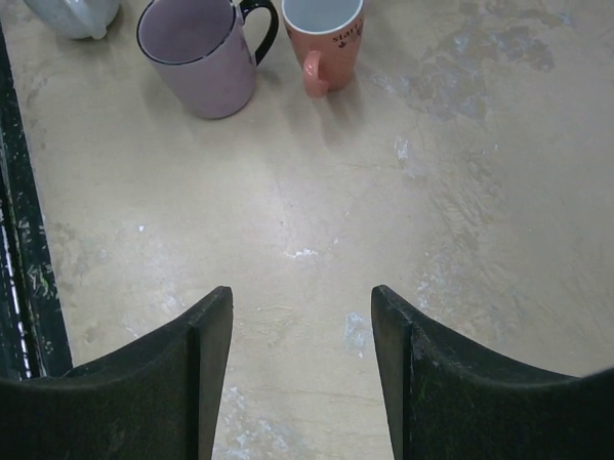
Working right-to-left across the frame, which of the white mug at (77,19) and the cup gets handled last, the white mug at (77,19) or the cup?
the white mug
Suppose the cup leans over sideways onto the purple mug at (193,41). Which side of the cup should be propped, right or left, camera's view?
left
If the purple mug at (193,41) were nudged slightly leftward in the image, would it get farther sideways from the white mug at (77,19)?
no
